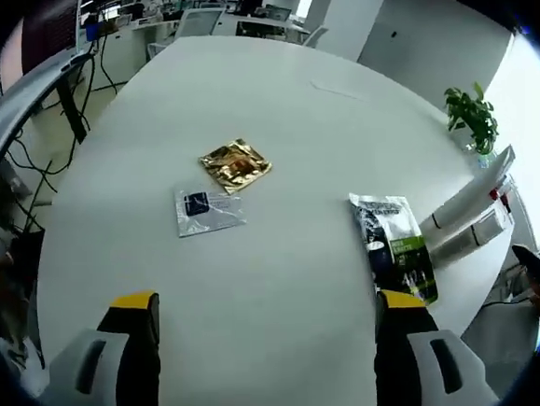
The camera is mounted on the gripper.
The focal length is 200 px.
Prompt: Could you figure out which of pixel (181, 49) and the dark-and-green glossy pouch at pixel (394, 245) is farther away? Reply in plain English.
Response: Pixel (181, 49) is further away.

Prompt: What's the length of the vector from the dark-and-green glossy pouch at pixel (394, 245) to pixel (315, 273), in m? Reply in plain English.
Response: Around 0.110 m.

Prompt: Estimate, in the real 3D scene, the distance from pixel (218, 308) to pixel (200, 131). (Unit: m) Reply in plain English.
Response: Looks like 0.217 m.

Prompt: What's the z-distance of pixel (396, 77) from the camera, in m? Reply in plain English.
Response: 2.130 m or so.

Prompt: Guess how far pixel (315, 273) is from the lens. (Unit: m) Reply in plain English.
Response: Roughly 0.170 m from the viewpoint.

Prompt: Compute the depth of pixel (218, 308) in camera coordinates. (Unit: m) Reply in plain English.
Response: It's 0.140 m away.

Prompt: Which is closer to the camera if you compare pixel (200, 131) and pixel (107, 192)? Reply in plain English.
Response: It's pixel (107, 192).

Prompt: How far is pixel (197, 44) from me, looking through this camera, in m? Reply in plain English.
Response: Estimated at 0.519 m.

